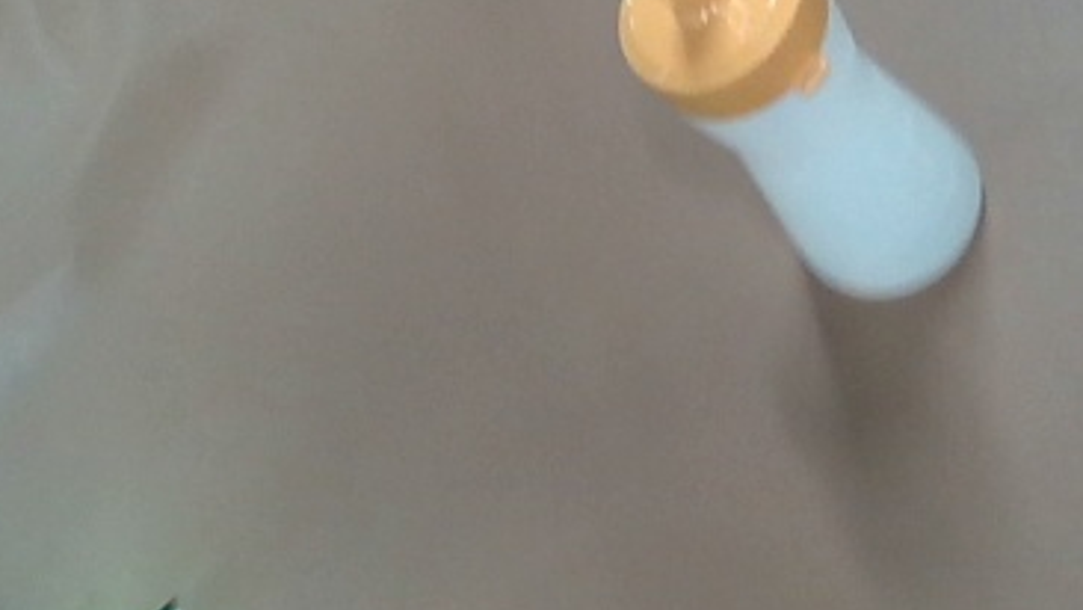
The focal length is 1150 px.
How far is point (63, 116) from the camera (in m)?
0.756
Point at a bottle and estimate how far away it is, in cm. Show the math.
Pixel: (735, 31)
Opposite edges: (722, 143), (847, 31)
Apparent span = sqrt((847 - 722)**2 + (143 - 31)**2) = 168 px
Actual span ~ 4.5 cm
Distance from the camera = focal length * actual span / apparent span = 1150 * 4.5 / 168 = 30.8 cm
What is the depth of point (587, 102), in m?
0.519
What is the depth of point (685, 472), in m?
0.430
